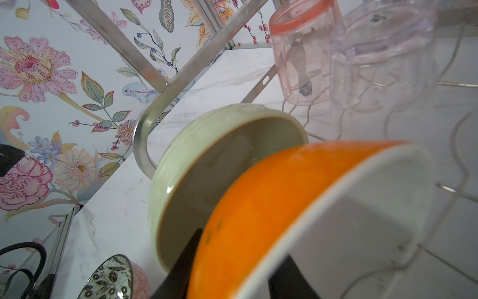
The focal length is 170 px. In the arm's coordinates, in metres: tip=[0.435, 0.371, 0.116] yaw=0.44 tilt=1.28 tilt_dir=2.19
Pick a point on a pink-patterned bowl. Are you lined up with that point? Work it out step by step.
Pink-patterned bowl: at (118, 278)
Going straight down, the gripper lands at: (286, 267)
Gap right in the image ≈ -0.224 m
Gap up in the image ≈ 0.003 m
Image right, in the arm's axes = (cos(yaw), sin(yaw)) = (cos(0.44), sin(0.44)) = (0.905, 0.426)
Image up, in the arm's axes = (-sin(yaw), cos(yaw)) = (-0.426, 0.905)
Move = gap right × image right + gap up × image up = -0.224 × (0.905, 0.426) + 0.003 × (-0.426, 0.905) = (-0.204, -0.093) m
Target = tip + move = (0.435, 0.371) + (-0.204, -0.093) = (0.231, 0.278) m
Length of the move = √((-0.204)² + (-0.093)²) = 0.224 m
Lined up (within 0.02 m)? 0.224 ≥ 0.02, so no
